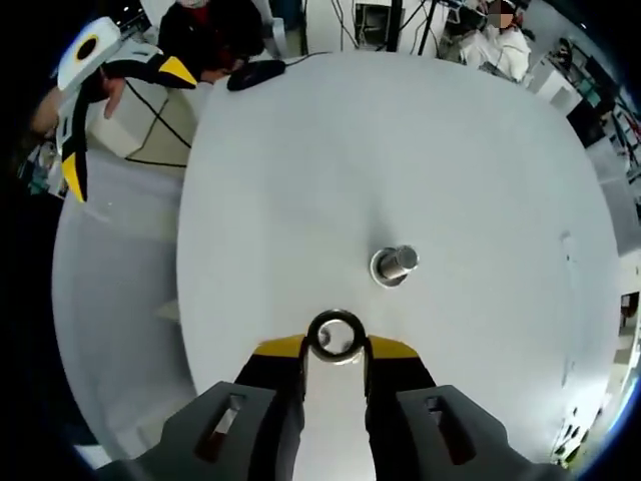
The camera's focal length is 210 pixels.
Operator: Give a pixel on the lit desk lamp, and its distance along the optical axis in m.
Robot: I don't see the lit desk lamp anywhere in the frame.
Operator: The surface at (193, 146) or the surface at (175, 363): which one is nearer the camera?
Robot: That's the surface at (175, 363).
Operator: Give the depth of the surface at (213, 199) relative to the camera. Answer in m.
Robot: 0.227 metres.
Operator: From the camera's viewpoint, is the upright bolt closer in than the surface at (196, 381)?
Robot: yes
